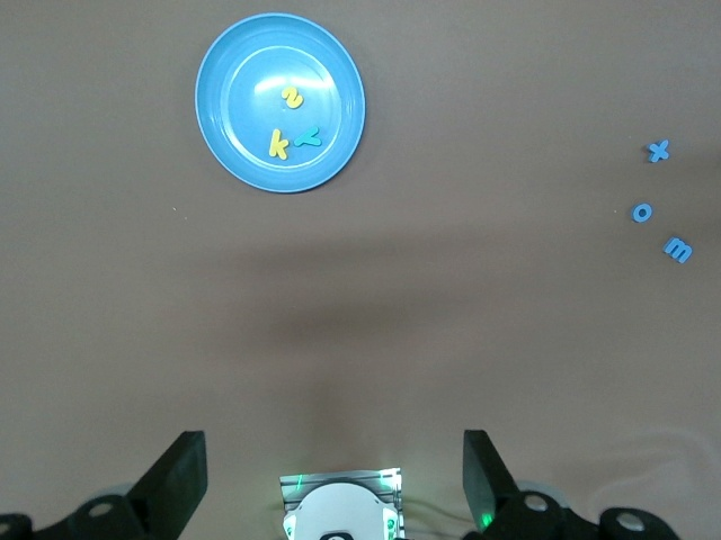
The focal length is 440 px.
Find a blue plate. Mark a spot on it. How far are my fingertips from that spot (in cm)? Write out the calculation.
Where the fingertips would meet: at (336, 439), depth ~ 16.4 cm
Blue plate: at (243, 111), depth ~ 52.2 cm
Ahead = object depth - fingertip depth = 52.2 - 16.4 = 35.8 cm
Right of the fingertips ~ -13.4 cm
Down from the fingertips ~ -25.8 cm
Total distance = sqrt(ahead**2 + right**2 + down**2) = sqrt(35.8**2 + (-13.4)**2 + (-25.8)**2) = 46.1 cm
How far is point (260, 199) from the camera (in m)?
0.561
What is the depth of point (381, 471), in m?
0.696
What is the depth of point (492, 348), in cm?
63.9
